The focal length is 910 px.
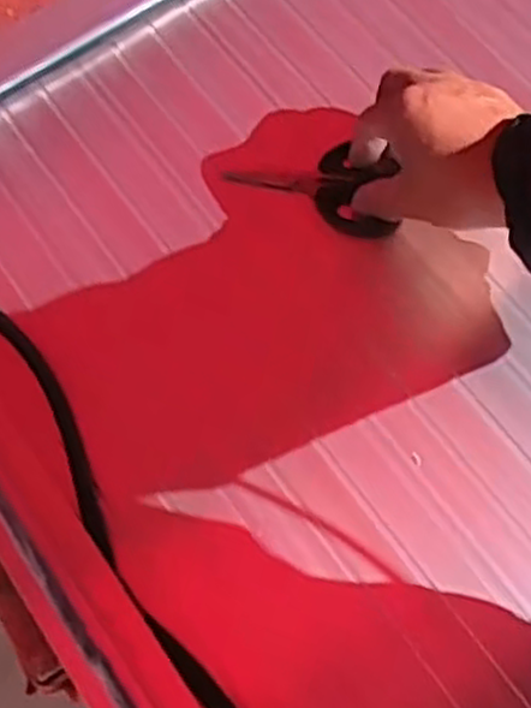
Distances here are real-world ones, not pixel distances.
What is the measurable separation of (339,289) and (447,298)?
0.215 feet

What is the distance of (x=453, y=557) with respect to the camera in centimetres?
48.1

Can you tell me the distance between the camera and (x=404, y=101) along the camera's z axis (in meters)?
0.48

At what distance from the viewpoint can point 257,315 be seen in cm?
56.0

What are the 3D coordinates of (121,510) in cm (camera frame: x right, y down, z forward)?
(-7.8, 8.5, 49.5)

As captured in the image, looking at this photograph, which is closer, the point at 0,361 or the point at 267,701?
the point at 267,701

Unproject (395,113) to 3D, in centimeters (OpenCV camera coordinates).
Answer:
(7.0, -12.9, 48.6)

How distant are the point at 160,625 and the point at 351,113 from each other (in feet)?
1.10

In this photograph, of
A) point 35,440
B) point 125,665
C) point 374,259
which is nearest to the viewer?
point 125,665

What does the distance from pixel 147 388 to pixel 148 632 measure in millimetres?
151

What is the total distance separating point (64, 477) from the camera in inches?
19.51

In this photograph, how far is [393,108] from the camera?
486 mm

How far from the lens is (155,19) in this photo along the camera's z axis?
0.62 metres

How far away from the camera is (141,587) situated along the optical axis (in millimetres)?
475

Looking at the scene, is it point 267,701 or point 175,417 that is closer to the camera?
point 267,701

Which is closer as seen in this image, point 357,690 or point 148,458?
point 357,690

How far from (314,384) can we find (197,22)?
0.857ft

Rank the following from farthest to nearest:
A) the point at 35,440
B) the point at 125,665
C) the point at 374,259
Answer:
the point at 374,259, the point at 35,440, the point at 125,665

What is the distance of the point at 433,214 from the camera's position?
494mm

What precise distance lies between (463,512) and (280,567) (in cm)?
10.3

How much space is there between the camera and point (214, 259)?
21.94 inches

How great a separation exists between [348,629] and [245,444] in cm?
13.6

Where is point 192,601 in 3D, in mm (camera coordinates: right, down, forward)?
(-38, 129, 473)
